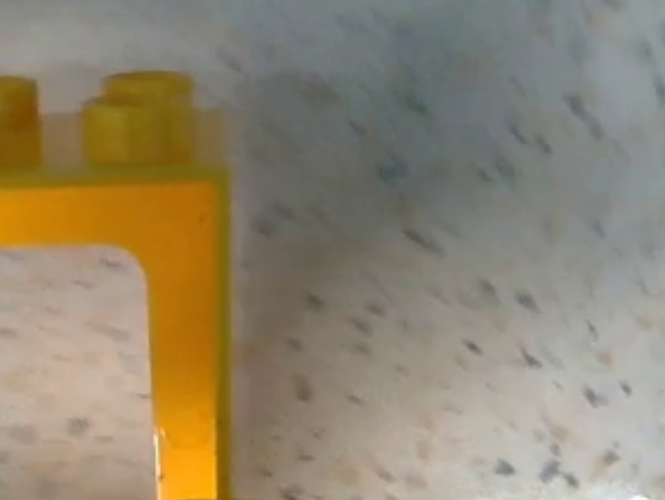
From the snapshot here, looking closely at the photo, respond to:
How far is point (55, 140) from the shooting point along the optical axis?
82 mm

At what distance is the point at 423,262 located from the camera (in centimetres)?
12.8

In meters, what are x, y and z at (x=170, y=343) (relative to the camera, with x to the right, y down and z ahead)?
(-0.017, 0.010, 0.096)

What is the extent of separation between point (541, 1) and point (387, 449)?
6.4cm

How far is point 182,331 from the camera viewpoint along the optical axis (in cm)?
9.6

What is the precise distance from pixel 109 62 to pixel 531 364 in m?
0.072

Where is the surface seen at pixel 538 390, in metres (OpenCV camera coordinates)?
(0.027, 0.019, 0.129)

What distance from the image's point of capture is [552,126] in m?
0.121

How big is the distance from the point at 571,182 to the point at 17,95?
7.1 centimetres

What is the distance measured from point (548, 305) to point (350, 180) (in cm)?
3.1

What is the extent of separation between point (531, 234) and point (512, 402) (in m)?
0.023

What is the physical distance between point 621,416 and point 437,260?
0.103 feet

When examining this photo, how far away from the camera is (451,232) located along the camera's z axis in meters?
0.126

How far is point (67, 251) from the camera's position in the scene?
136 millimetres

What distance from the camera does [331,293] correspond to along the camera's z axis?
13.0 centimetres

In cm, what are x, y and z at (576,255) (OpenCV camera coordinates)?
(3.1, 0.1, 12.4)

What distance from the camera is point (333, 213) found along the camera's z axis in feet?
0.420

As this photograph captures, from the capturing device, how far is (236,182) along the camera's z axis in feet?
0.424
